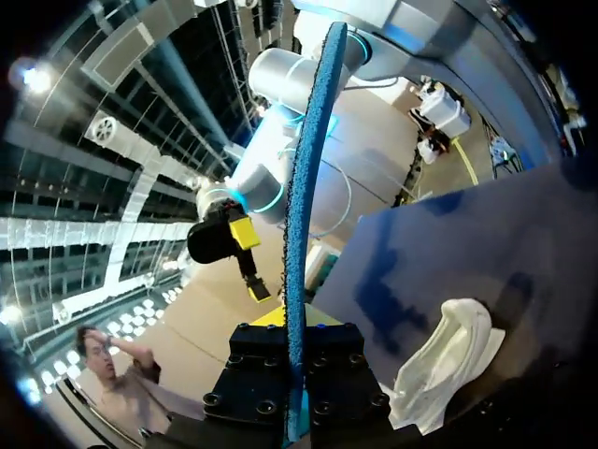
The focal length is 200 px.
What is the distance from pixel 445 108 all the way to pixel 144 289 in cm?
872.6

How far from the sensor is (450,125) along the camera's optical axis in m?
1.431

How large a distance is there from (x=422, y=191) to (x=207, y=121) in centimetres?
518.6

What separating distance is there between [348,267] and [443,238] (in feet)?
1.621

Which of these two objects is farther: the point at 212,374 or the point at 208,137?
the point at 208,137

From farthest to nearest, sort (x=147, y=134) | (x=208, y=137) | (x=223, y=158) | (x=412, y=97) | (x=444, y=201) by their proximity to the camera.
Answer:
(x=223, y=158), (x=208, y=137), (x=147, y=134), (x=412, y=97), (x=444, y=201)

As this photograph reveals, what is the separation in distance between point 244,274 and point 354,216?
6.670 feet

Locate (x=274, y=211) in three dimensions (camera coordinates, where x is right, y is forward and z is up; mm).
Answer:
(-59, 502, 44)

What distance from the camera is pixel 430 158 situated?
6.156 feet

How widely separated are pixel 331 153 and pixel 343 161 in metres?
0.164

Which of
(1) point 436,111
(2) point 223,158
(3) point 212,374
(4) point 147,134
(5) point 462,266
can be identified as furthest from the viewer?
(2) point 223,158

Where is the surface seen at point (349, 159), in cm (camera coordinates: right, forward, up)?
(61.1, 214.5, 80.8)

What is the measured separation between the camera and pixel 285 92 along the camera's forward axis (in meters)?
0.314

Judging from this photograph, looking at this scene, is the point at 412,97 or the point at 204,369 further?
the point at 412,97

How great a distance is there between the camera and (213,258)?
1.021ft

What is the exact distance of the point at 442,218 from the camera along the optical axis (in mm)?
403

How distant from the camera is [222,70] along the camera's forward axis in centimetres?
359.9

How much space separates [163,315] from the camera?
1.875 m

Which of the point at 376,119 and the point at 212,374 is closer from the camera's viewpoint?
the point at 212,374

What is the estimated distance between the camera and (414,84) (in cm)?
160.5

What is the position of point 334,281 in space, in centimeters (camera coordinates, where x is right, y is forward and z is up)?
(17.2, 89.6, -24.4)

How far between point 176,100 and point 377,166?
4661mm

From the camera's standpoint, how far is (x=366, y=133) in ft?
7.133
